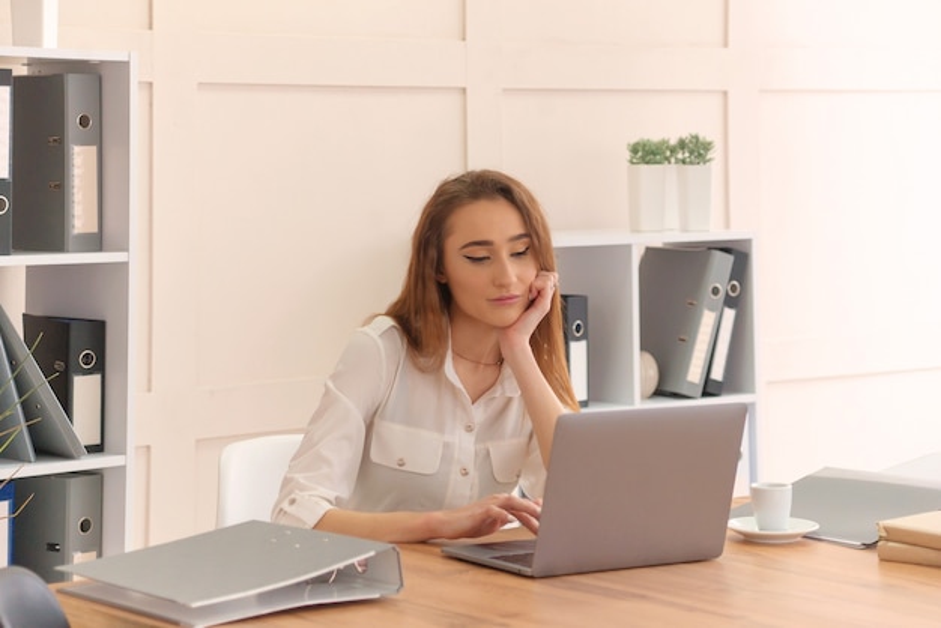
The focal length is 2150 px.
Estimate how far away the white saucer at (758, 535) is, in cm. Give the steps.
Edges: (727, 526), (819, 528)
Actual size ≈ 13.0 cm
Apparent size = √((819 − 727)² + (528 − 526)²) = 92 px
Distance from the camera = focal length × actual size ÷ apparent size = 2150 × 13.0 ÷ 92 = 303.8 cm
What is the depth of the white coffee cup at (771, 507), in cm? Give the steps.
Edges: (771, 482), (771, 531)
Actual size ≈ 7.0 cm
Apparent size = 531 − 482 = 49 px
Distance from the camera = focal length × actual size ÷ apparent size = 2150 × 7.0 ÷ 49 = 307.1 cm
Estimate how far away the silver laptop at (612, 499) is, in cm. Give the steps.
Edges: (441, 547), (727, 526)
Actual size ≈ 37.4 cm
Apparent size = √((727 − 441)² + (547 − 526)²) = 287 px
Distance from the camera = focal length × actual size ÷ apparent size = 2150 × 37.4 ÷ 287 = 280.2 cm
